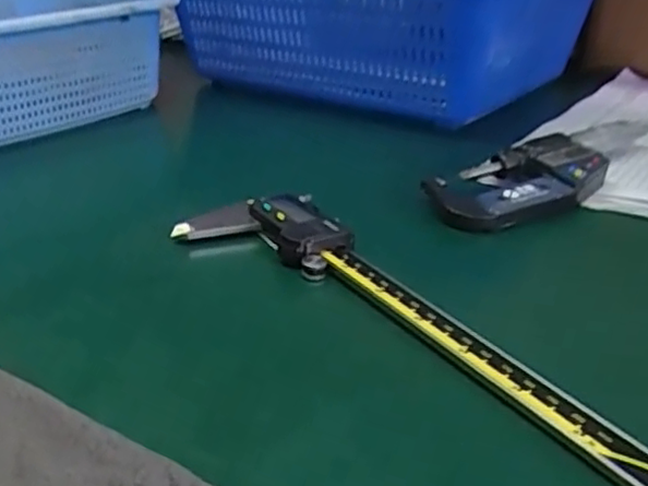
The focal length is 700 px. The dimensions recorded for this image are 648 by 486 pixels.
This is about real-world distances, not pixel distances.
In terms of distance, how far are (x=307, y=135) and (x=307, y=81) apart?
0.147 feet

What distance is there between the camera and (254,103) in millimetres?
608

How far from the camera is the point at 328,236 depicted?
331mm

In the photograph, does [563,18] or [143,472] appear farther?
[563,18]

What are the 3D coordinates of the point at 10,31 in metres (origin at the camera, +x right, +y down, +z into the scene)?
(-0.199, -0.134, 0.433)

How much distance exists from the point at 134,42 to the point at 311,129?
158 millimetres

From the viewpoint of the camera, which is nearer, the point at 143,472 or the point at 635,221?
the point at 143,472

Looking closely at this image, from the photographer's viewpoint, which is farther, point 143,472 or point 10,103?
point 10,103

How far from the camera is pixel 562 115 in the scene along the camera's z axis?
1.866 ft

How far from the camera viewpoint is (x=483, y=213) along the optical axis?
36.5cm

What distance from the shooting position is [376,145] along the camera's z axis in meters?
0.547

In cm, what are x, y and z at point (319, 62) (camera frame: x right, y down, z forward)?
(-0.4, -13.9, 54.3)

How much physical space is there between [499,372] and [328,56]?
34.4 cm

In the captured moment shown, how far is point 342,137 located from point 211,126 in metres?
0.132

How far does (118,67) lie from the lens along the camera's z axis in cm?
51.9

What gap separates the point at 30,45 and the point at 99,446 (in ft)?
1.111

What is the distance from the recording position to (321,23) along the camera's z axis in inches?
20.26

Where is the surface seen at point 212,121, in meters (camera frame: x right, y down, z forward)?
(-0.101, -0.109, 0.625)

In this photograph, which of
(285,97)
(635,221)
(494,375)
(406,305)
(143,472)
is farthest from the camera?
(285,97)

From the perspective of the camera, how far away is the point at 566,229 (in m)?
0.387

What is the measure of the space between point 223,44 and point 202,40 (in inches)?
0.96

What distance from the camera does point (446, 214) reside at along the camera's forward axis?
1.219ft

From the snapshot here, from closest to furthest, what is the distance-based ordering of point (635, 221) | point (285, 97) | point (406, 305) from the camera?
point (406, 305)
point (635, 221)
point (285, 97)
